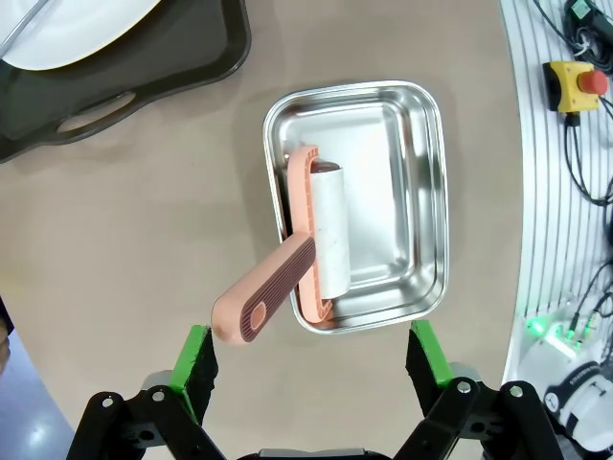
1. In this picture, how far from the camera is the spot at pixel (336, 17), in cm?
About 25.1cm.
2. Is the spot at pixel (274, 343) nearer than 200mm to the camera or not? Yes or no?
No.
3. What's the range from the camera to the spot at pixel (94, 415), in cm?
About 7.9cm.
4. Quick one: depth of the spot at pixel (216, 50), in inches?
About 9.6in.
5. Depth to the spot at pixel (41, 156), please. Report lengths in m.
About 0.258m.
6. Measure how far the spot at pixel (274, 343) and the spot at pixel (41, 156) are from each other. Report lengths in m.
About 0.295m.
